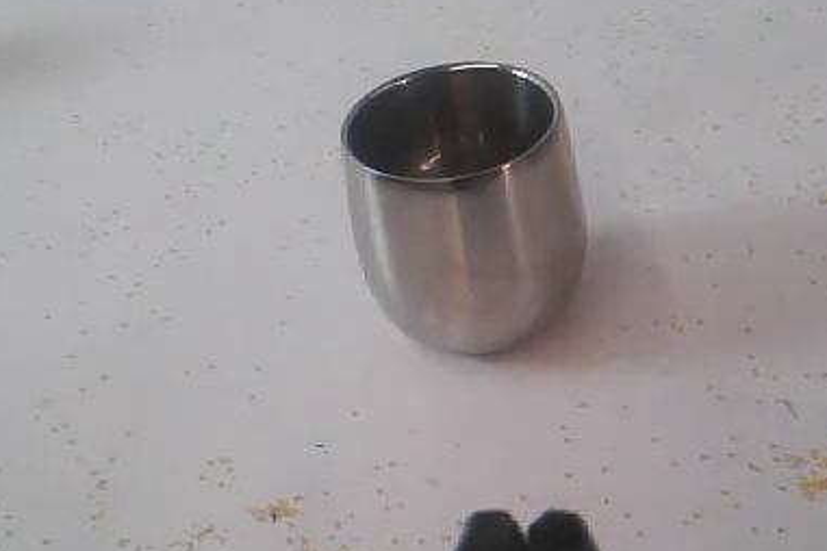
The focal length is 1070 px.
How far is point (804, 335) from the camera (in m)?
0.34
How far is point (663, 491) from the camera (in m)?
0.30
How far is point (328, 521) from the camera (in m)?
0.31
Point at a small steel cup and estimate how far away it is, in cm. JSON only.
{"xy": [465, 211], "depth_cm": 30.6}
